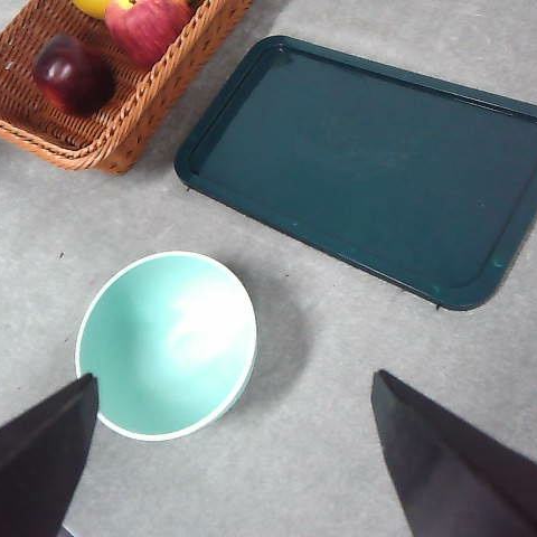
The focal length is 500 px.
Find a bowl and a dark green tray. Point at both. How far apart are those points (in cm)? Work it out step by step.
Bowl: pixel (167, 336), depth ≈ 37.5 cm
Dark green tray: pixel (416, 178), depth ≈ 36.8 cm
Offset in the image plane ≈ 21.6 cm
Depth offset = 37.5 − 36.8 = 0.7 cm
Straight-line distance = √(offset in the image plane² + depth offset²) = √(21.6² + 0.7²) = 21.6 cm
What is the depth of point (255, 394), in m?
0.342
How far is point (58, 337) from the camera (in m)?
0.402
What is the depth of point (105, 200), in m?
0.443
